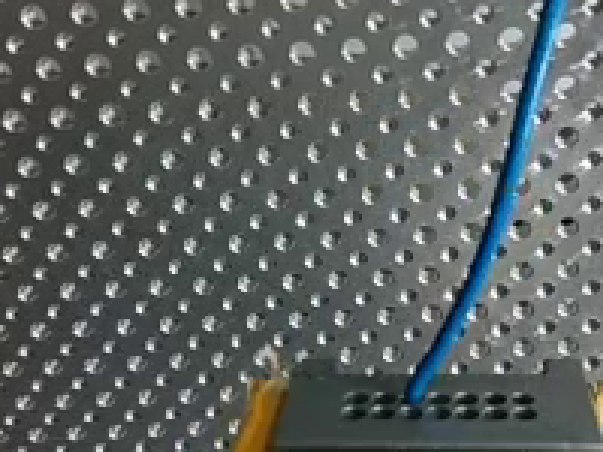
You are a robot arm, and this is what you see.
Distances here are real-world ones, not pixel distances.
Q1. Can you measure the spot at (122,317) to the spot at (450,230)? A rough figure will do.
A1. ~16 cm

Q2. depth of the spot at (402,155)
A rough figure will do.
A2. ~37 cm

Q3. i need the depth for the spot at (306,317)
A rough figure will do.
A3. ~41 cm

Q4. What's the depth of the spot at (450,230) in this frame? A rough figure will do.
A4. ~38 cm

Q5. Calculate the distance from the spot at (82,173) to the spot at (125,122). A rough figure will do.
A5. ~3 cm

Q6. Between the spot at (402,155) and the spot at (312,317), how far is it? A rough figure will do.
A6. ~9 cm

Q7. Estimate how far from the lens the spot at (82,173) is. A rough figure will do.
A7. ~39 cm

